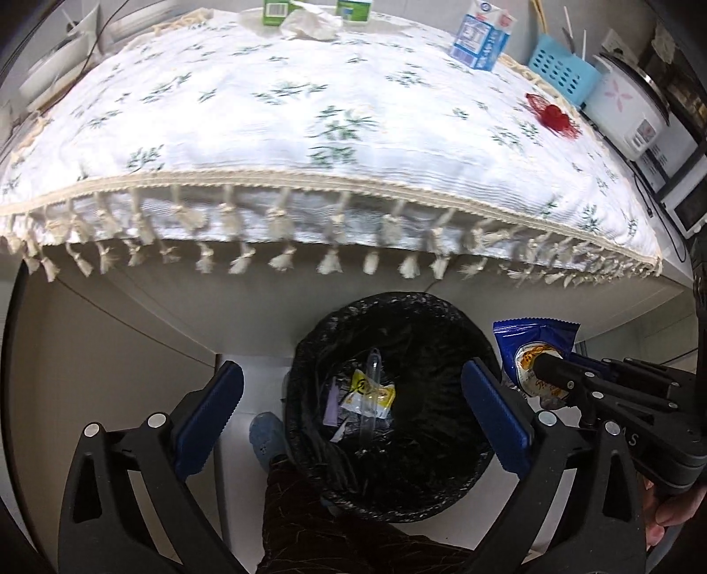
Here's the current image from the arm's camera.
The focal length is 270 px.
Query: Can you estimate how far point [266, 119] is from point [420, 132]? In mm, please. Reply in plain English.
Result: About 83 millimetres.
Query: Camera-to-point [220, 81] range? In mm, please. Reply in plain English.
Result: The depth is 135 millimetres.
Query: How much distance lies between point [304, 152] and point [453, 126], point to point? In mm, please. Reply in plain English.
Result: Best guess: 100 millimetres.
Query: Which is at a greater distance from the camera, point [266, 119] or point [171, 318]? Reply in plain English.
Result: Farther: point [171, 318]
